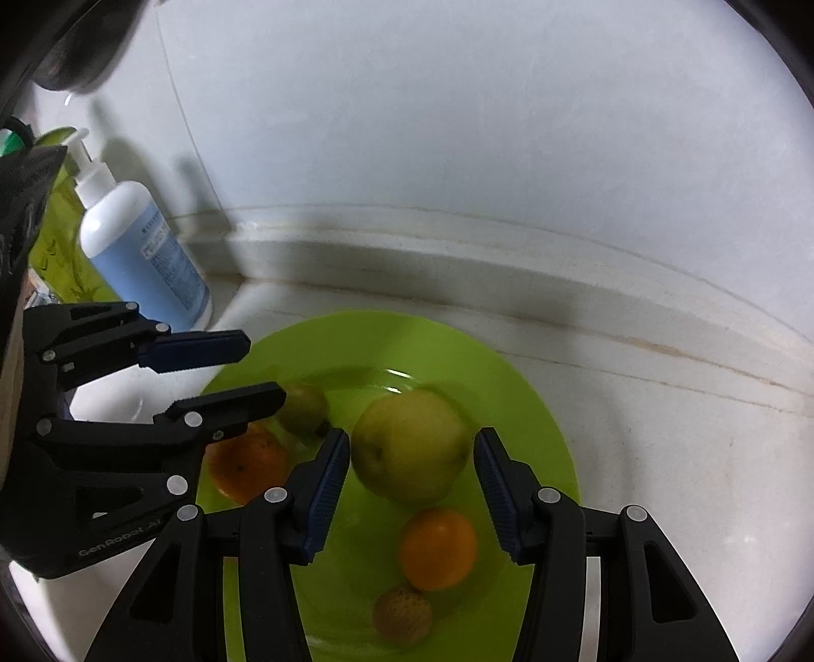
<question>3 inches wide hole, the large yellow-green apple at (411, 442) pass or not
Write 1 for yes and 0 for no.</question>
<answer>1</answer>
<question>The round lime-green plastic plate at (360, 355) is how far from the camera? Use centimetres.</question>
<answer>17.4 centimetres</answer>
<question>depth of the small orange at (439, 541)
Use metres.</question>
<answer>0.106 metres</answer>
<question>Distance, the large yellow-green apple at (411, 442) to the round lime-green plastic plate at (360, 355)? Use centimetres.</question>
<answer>7.6 centimetres</answer>
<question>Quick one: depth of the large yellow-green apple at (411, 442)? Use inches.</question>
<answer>4.3 inches</answer>
